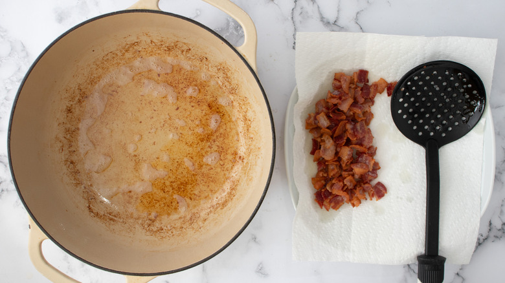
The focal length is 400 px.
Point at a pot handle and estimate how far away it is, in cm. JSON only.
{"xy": [51, 269], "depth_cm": 45.2}
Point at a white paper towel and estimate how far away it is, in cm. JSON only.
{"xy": [393, 154], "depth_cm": 49.6}
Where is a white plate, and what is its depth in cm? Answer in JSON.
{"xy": [486, 155], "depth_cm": 48.3}
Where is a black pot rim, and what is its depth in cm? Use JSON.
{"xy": [120, 271], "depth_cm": 46.7}
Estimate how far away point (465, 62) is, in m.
0.482
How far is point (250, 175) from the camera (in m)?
0.518
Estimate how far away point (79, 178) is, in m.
0.530
